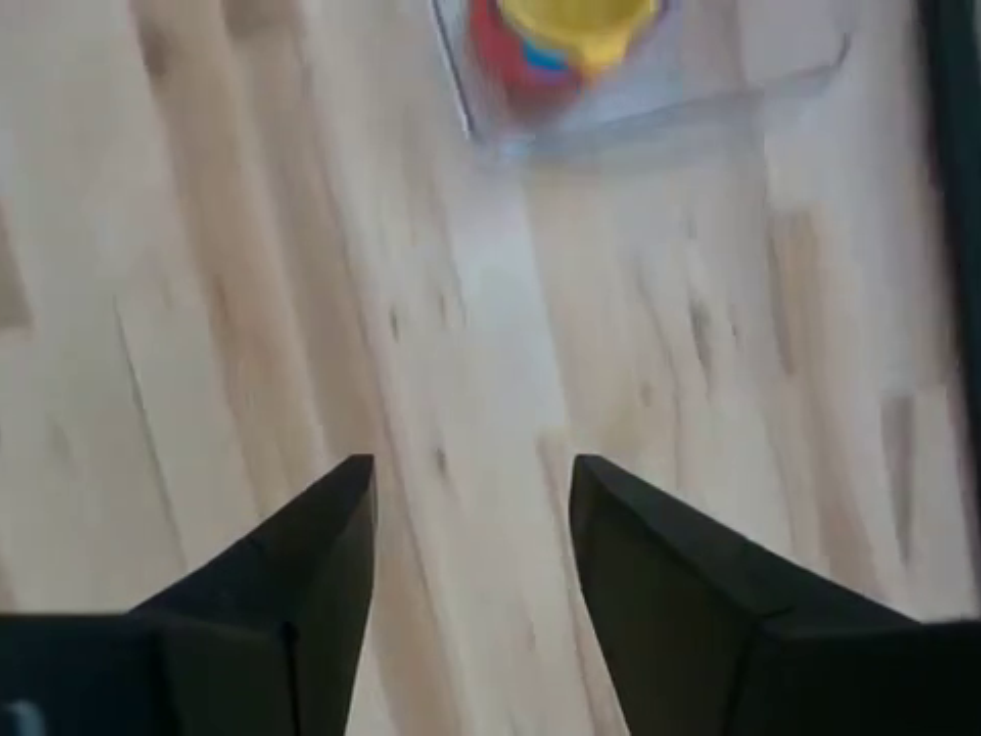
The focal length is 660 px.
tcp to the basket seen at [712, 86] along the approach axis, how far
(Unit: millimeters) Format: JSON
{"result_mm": 277}
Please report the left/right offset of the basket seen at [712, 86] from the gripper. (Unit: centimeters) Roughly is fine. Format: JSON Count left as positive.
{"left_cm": -14}
